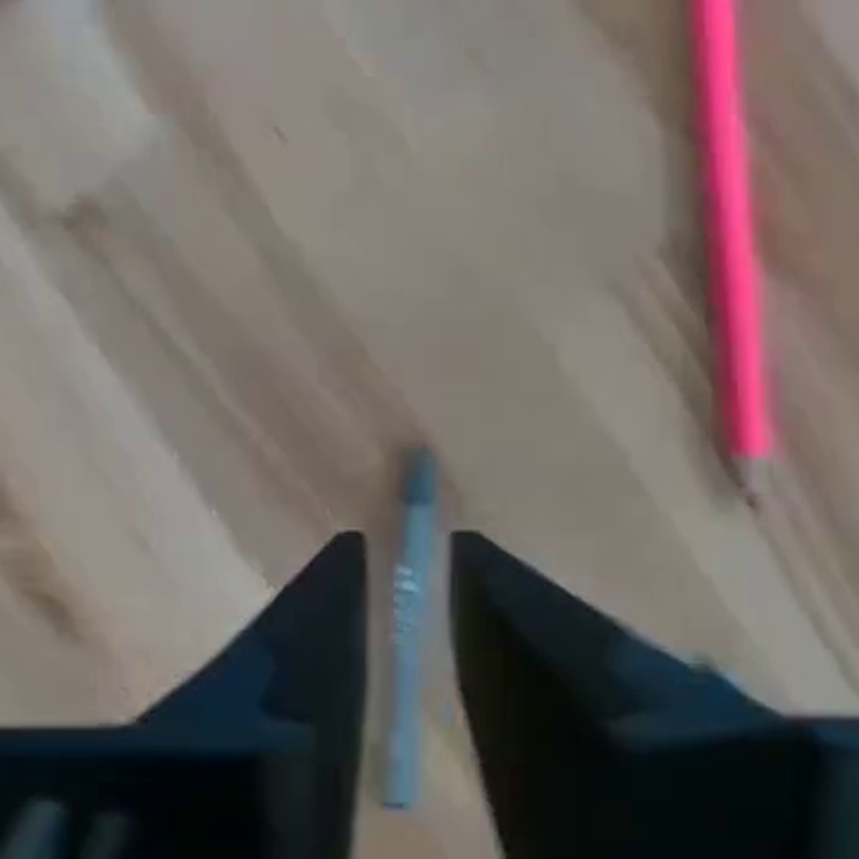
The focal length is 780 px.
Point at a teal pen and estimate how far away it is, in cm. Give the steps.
Location: (418, 492)
Opposite edges: (398, 806), (422, 451)
Size in pixels = √((422 − 398)² + (806 − 451)²) = 356 px
Actual size ≈ 8.6 cm
Depth = focal length × actual size / size in pixels = 780 × 8.6 / 356 = 18.8 cm
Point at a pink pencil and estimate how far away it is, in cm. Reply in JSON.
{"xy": [717, 51], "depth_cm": 15.4}
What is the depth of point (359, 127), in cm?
17.1
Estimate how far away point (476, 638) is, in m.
0.09
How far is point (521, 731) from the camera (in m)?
0.08
